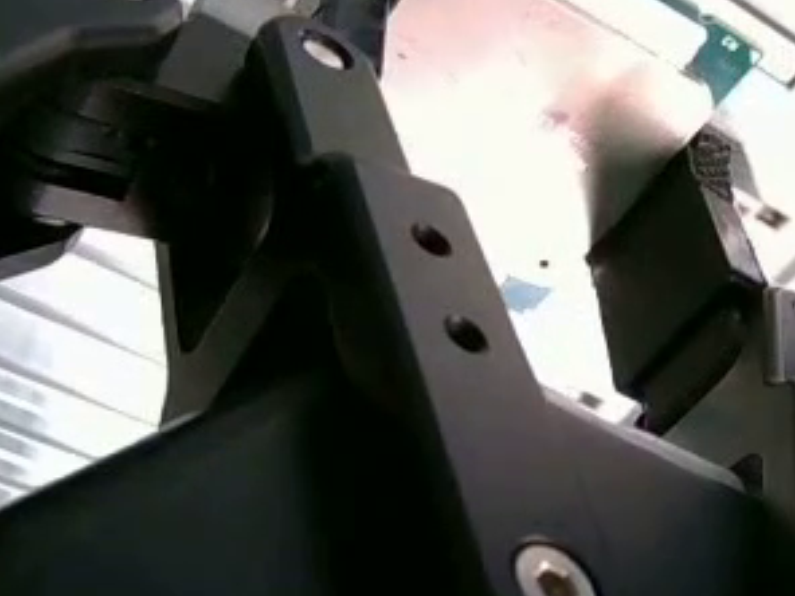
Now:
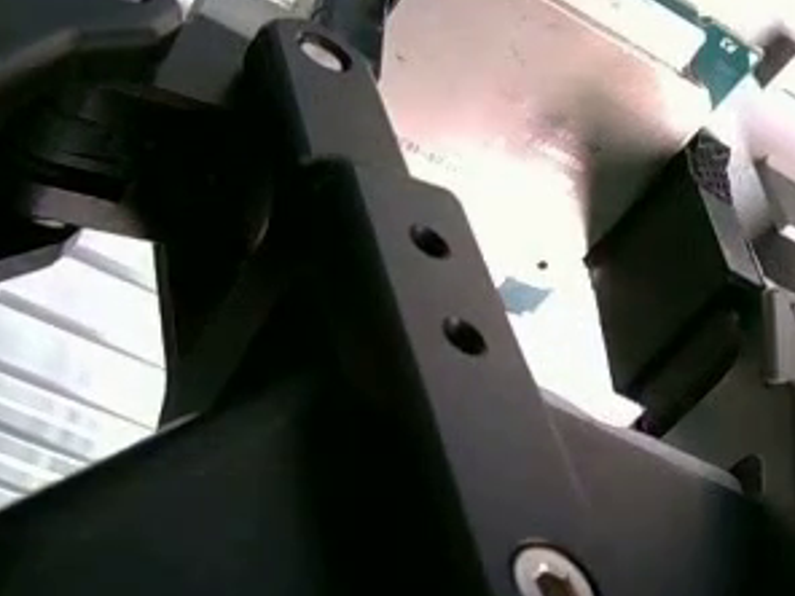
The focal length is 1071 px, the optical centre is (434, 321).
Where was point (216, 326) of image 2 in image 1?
on the gripper
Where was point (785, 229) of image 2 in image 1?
hidden
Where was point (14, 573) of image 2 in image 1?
on the gripper
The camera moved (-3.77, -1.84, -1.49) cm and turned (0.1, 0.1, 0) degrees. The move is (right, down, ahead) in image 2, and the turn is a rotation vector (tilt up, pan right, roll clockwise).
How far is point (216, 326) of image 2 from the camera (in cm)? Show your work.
Same point in image 1: it moves with the camera, so can't triangulate
Depth by eye ≈ 10.7 cm
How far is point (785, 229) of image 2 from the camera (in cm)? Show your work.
Same point in image 1: hidden, so can't triangulate
Depth by eye ≈ 36.7 cm
